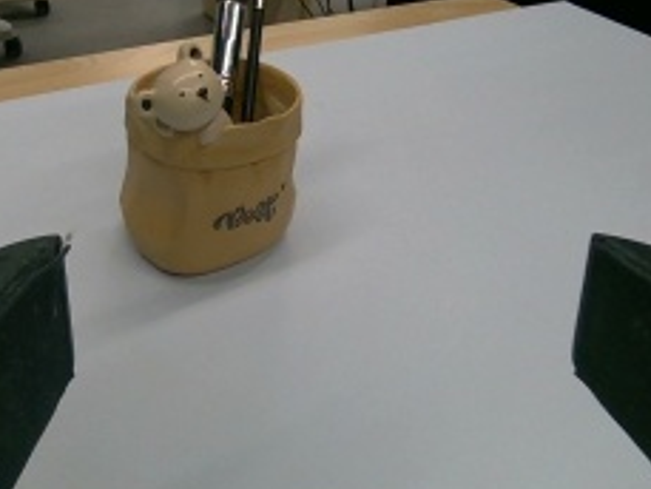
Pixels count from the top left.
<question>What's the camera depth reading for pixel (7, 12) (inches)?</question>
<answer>77.5</answer>
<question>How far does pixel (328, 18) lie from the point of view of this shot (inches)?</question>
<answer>24.5</answer>
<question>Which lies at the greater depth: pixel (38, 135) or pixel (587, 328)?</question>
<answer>pixel (38, 135)</answer>
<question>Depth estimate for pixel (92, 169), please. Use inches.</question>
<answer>13.5</answer>
